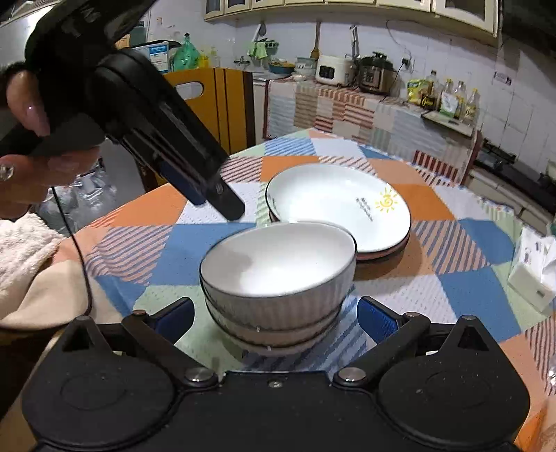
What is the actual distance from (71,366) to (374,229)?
354mm

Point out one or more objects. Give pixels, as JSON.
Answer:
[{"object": "towel", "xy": [24, 250]}]

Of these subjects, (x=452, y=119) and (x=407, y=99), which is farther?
(x=407, y=99)

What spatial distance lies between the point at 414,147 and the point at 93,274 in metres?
1.399

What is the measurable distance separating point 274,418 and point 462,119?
5.730ft

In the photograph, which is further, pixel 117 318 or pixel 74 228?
pixel 74 228

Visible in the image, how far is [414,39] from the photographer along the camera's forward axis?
1071 millimetres

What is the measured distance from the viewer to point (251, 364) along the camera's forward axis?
226mm

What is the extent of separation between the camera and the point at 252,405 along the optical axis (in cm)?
4.8

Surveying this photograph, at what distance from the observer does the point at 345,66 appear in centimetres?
134.5

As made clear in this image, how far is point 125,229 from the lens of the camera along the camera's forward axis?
0.374 m

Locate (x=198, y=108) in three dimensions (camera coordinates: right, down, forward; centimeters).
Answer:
(-22.1, -38.8, 66.5)

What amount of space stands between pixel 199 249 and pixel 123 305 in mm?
130

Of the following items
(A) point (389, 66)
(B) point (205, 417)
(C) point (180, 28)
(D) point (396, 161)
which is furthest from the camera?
(C) point (180, 28)

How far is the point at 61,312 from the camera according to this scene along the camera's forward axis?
7.06 inches

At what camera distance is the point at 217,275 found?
15.8cm

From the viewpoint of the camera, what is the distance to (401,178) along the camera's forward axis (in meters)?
0.514

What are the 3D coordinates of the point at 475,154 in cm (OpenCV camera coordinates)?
(97.5, -42.0, 92.5)
